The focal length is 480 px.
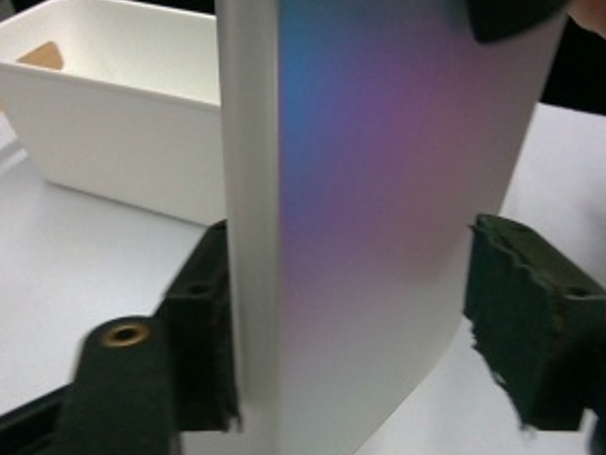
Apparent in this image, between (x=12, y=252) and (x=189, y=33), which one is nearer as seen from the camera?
(x=12, y=252)

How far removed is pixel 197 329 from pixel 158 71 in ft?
0.976

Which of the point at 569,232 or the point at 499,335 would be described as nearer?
the point at 499,335

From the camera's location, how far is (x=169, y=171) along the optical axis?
26.8cm

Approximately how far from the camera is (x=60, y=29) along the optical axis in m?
0.319

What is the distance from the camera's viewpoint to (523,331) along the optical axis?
8.0 cm

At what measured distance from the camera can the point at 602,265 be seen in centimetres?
28.4

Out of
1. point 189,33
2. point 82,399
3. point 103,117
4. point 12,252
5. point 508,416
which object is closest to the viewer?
point 82,399

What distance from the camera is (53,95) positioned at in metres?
0.255

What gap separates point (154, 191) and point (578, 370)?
255mm

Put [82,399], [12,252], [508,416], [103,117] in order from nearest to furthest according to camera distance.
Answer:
[82,399] < [508,416] < [103,117] < [12,252]

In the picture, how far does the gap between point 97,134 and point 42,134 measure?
0.043 m

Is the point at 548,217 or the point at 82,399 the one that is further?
the point at 548,217

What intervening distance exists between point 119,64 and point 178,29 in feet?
0.204

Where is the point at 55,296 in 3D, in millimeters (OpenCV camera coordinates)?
(-134, 37, 260)

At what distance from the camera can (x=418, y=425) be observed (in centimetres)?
21.1

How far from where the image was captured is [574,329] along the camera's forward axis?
2.80 inches

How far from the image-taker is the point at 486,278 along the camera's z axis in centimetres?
9.3

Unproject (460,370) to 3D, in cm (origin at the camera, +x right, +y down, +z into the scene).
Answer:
(7.8, 7.1, 23.1)

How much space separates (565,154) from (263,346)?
36.3 centimetres

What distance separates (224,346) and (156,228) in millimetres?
232

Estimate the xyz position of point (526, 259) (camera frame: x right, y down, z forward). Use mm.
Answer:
(40, 6, 82)

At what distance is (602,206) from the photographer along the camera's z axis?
1.059 feet
